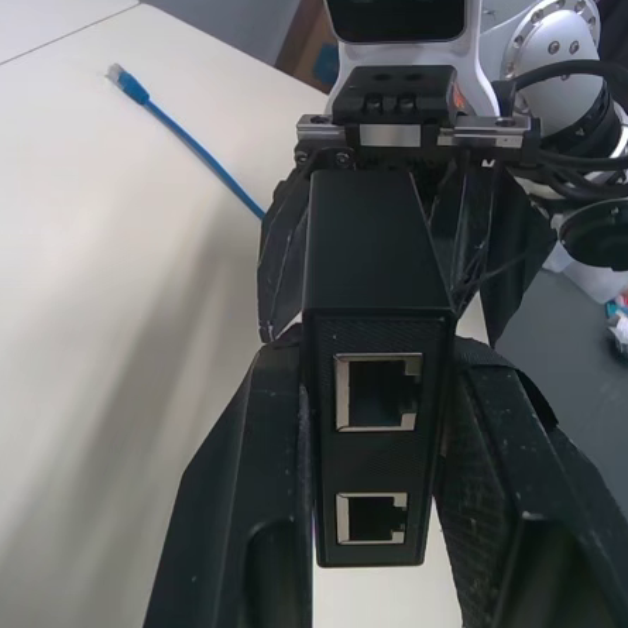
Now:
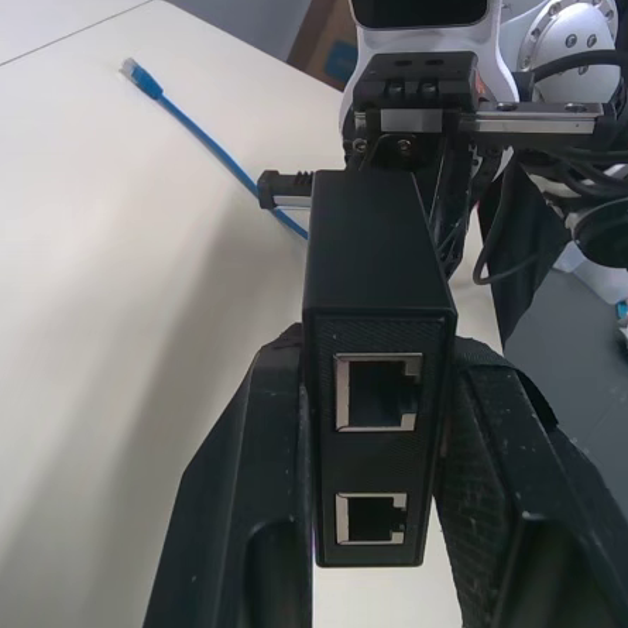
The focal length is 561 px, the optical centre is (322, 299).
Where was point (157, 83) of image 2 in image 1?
[143, 89]
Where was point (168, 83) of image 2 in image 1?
[154, 89]
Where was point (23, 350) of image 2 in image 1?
[9, 361]
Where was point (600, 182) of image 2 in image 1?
[582, 186]
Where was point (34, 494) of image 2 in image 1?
[22, 508]
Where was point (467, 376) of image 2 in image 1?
on the gripper
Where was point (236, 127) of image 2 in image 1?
[224, 132]
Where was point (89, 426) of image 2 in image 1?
[77, 437]
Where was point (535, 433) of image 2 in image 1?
on the gripper
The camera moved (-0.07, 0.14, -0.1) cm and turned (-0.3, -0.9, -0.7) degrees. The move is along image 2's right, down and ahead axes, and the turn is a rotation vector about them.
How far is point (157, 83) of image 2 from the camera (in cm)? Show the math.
Match in image 1: (143, 89)
Lens distortion: small
Without the rotation = (143, 89) rotated by (0.3, 0.9, 0.7) degrees = (155, 85)
Disparity in x = 155 − 157 = -2 px, too small to triangulate
Depth by eye ≈ 41.1 cm
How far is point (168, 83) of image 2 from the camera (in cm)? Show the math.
Match in image 1: (154, 89)
Lens distortion: small
Without the rotation = (154, 89) rotated by (0.3, 0.9, 0.7) degrees = (166, 85)
Disparity in x = 166 − 168 = -2 px, too small to triangulate
Depth by eye ≈ 43.6 cm
